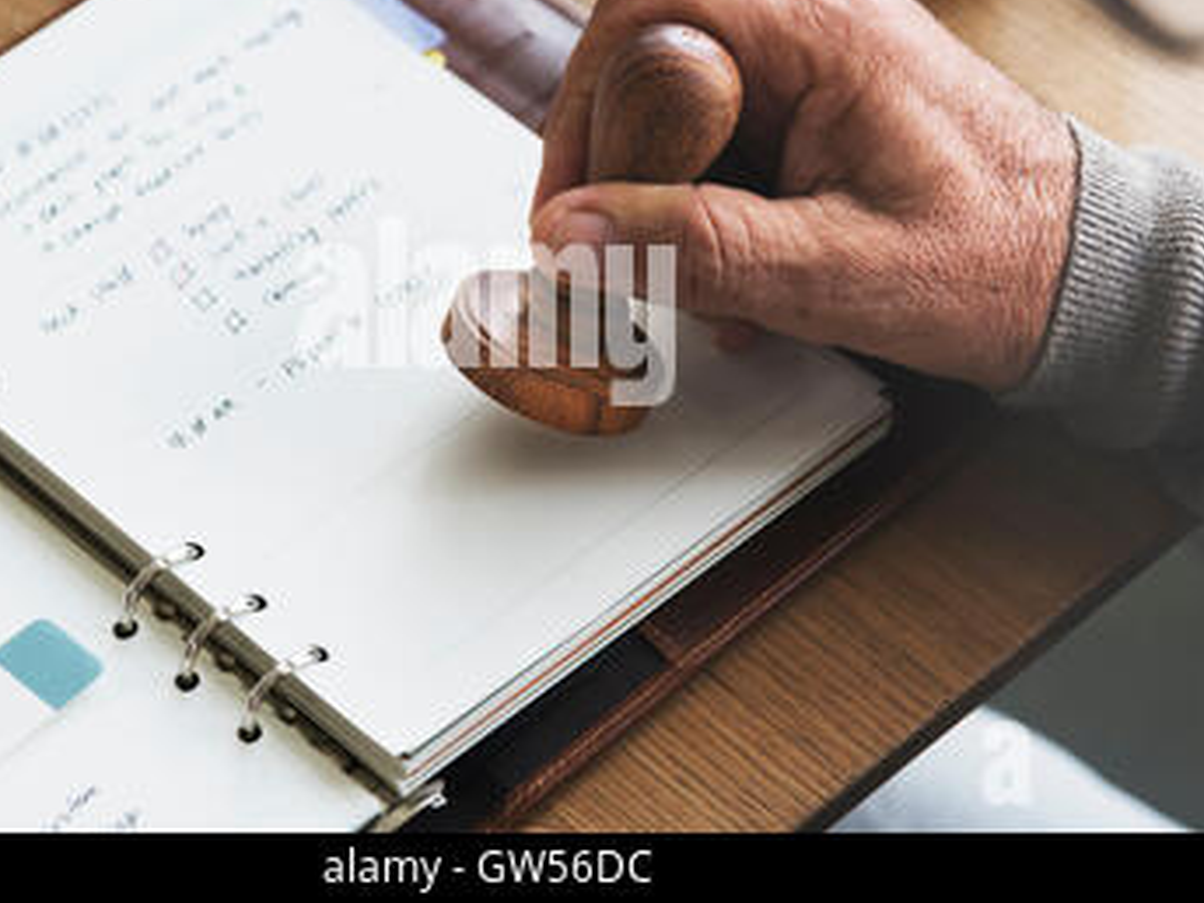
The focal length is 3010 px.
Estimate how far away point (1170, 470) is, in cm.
64.9
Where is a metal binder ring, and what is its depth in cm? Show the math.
Pixel: (204, 635)
Edge pixels: (173, 680), (246, 596)
Span in the image = √((246 − 173)² + (680 − 596)²) = 111 px
Actual span ≈ 2.2 cm
Depth = focal length × actual span / span in the image = 3010 × 2.2 / 111 = 59.7 cm
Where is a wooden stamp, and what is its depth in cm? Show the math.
Pixel: (561, 320)
Edge pixels: (516, 411), (701, 33)
Span in the image = √((701 − 516)² + (411 − 33)²) = 421 px
Actual span ≈ 8.6 cm
Depth = focal length × actual span / span in the image = 3010 × 8.6 / 421 = 61.5 cm
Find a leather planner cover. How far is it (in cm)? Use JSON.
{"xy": [526, 82], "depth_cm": 69.6}
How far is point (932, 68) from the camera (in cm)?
63.8
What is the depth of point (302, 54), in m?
0.683
